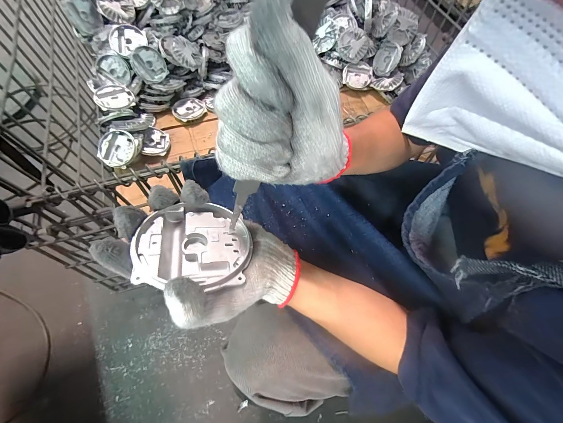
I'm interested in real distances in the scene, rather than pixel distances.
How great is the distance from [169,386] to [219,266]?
65.7 centimetres

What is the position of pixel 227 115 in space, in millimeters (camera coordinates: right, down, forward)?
(-35, -63, 172)

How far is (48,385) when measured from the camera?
0.69 m

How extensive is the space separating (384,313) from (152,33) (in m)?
1.11

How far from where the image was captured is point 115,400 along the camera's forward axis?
2.235 ft

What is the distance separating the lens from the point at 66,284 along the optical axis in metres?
0.80

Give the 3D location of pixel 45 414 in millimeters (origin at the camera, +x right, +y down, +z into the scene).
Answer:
(-596, 512, 662)

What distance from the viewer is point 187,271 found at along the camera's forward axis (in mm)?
246

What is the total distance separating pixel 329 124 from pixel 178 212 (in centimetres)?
18.5

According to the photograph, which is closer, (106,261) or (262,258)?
(106,261)

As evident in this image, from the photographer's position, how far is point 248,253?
263 mm

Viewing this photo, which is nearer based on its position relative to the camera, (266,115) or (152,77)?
(266,115)

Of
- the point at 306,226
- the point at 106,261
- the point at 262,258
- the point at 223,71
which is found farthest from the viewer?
the point at 223,71

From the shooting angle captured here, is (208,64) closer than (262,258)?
No

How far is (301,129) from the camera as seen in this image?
19.2cm

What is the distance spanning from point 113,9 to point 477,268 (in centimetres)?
127.3

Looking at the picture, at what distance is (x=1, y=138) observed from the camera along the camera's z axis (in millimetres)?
477

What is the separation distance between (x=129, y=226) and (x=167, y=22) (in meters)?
1.02

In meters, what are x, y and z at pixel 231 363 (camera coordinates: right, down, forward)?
(-0.059, 0.180, 0.313)

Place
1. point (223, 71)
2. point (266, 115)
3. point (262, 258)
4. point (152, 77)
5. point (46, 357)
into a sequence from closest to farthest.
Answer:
point (266, 115) → point (262, 258) → point (46, 357) → point (152, 77) → point (223, 71)

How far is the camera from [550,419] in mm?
179

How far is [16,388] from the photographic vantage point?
0.68 m

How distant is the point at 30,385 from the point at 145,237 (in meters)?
0.80
